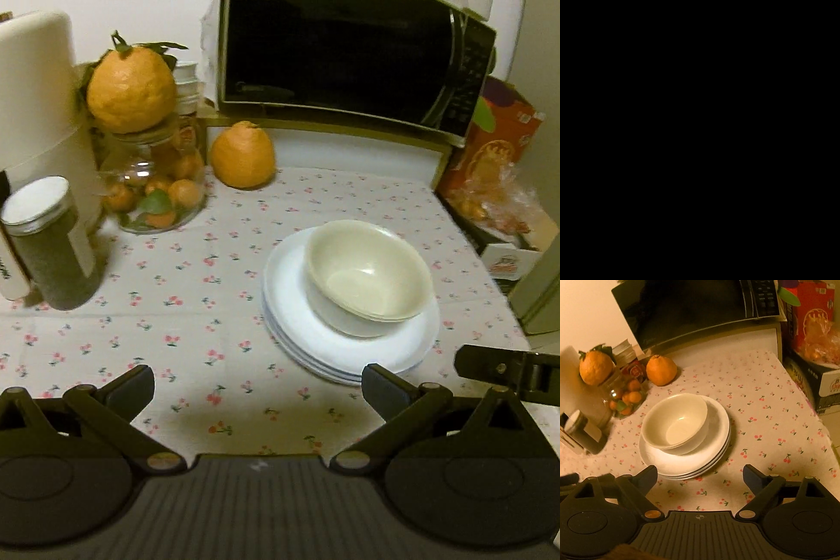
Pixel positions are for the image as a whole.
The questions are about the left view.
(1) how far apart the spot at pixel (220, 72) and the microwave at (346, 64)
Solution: approximately 179 mm
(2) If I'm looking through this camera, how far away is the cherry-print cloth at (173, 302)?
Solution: approximately 287 mm
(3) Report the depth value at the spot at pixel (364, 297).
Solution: approximately 297 mm
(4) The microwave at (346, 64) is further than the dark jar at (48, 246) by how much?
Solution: approximately 167 mm
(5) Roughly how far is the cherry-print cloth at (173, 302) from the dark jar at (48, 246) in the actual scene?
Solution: approximately 127 mm
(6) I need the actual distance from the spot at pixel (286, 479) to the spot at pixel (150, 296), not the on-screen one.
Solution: approximately 268 mm
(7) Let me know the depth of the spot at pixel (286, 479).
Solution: approximately 52 mm
